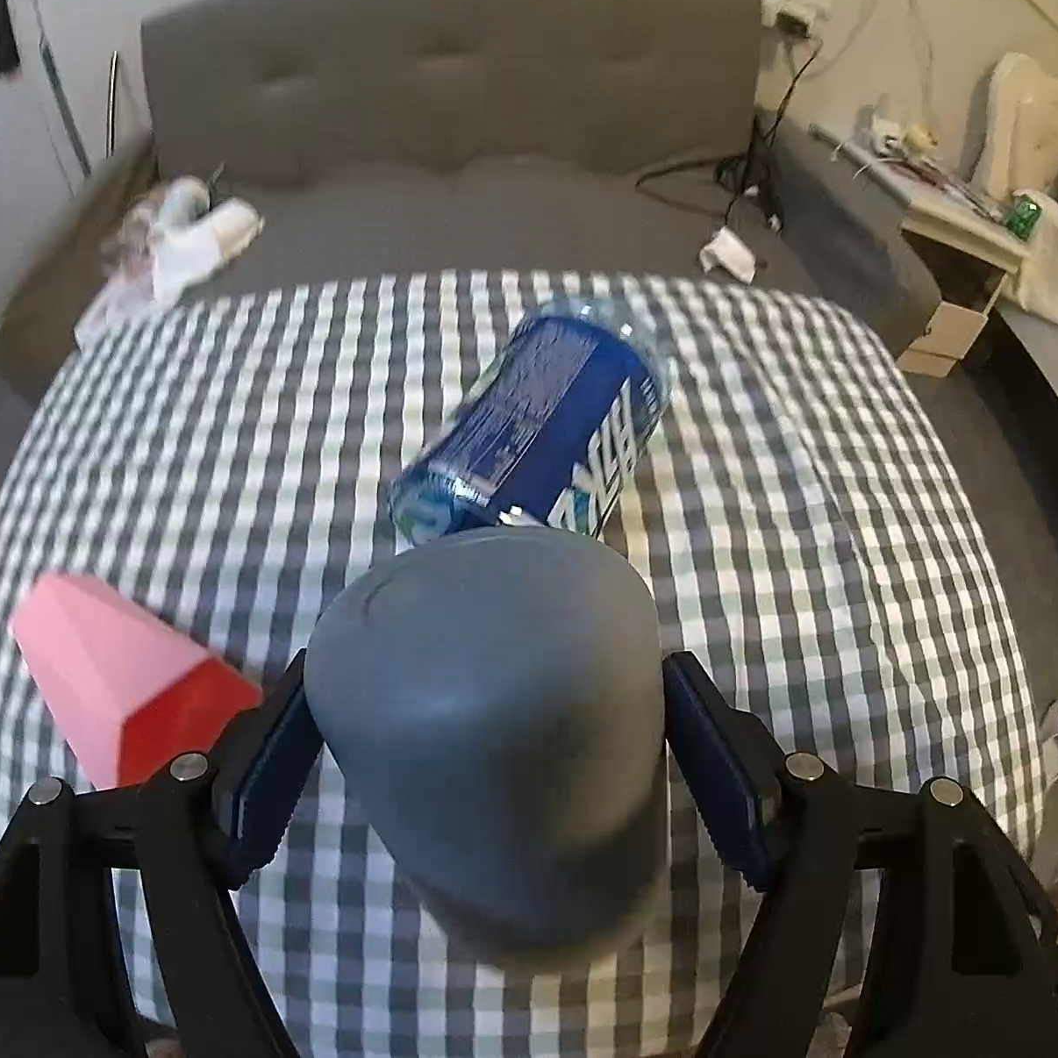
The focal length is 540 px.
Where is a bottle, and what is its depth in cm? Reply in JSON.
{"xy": [551, 430], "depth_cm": 16.4}
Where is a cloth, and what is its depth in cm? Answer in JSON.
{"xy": [210, 458], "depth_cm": 23.9}
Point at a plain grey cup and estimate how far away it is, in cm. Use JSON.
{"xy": [482, 683], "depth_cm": 7.8}
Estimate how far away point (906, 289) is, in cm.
51.5
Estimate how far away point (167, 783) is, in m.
0.066
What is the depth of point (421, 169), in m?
0.826
